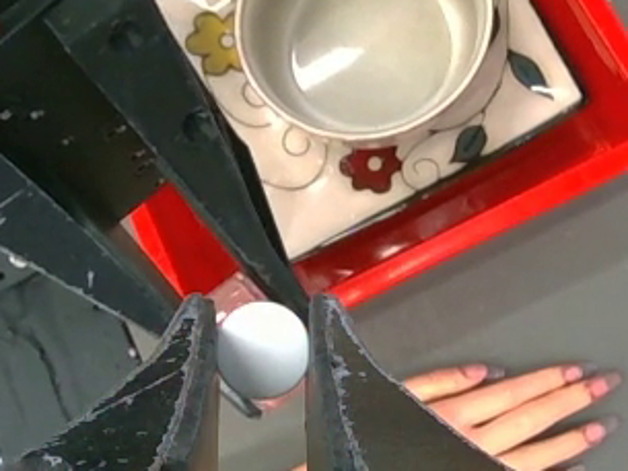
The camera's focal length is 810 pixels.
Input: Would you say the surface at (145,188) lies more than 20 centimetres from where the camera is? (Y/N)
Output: Y.
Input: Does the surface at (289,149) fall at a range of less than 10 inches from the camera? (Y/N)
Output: N.
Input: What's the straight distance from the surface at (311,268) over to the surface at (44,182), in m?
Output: 0.309
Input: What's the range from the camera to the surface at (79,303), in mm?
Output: 547
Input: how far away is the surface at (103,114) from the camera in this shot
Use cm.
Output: 21.4
